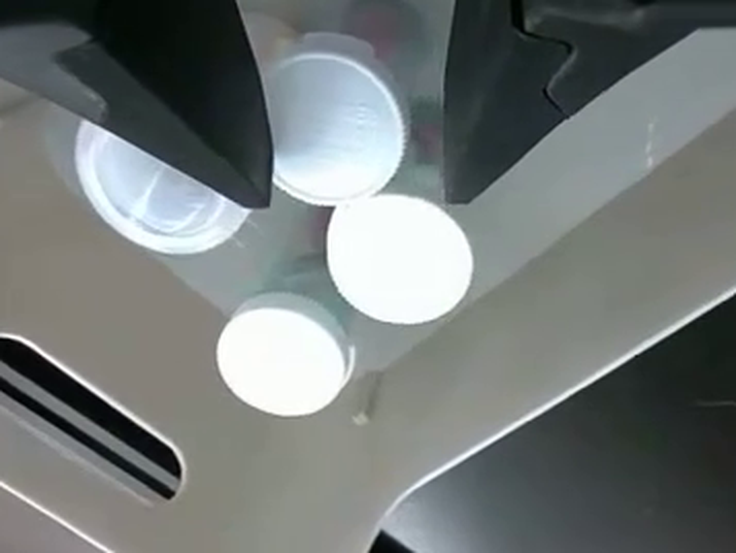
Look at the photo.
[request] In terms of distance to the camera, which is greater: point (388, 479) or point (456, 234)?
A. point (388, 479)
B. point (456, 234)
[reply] A
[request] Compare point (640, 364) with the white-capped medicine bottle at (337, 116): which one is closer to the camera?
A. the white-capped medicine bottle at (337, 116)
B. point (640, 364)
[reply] A
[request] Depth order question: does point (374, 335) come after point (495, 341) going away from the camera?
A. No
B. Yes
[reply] B
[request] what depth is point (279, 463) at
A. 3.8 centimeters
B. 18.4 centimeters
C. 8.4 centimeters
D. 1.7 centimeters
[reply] B
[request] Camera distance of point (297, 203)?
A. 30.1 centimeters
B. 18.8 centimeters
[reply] B
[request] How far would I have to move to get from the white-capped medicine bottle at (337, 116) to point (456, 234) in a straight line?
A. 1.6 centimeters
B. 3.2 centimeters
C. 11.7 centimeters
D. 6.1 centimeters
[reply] B
